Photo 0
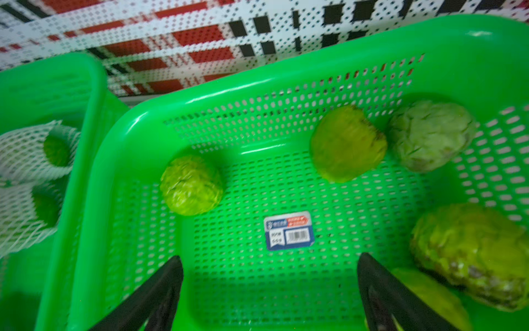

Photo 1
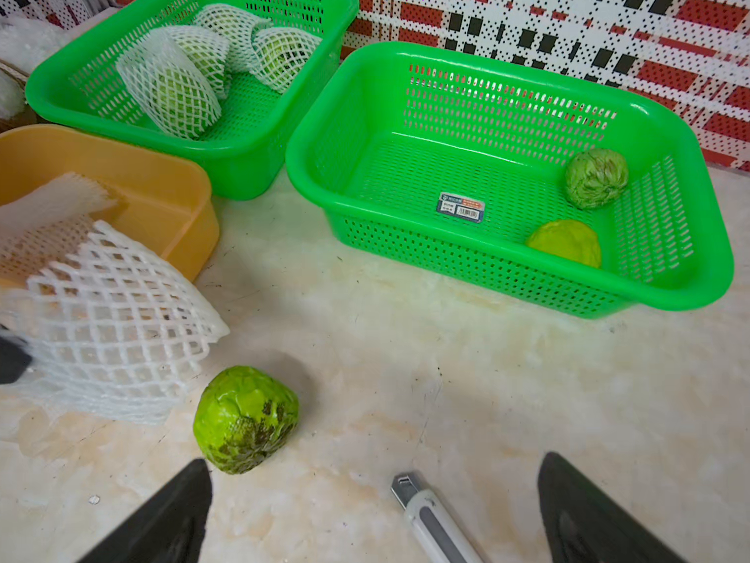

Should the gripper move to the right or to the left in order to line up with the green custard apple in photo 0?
right

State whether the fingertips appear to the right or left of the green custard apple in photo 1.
right

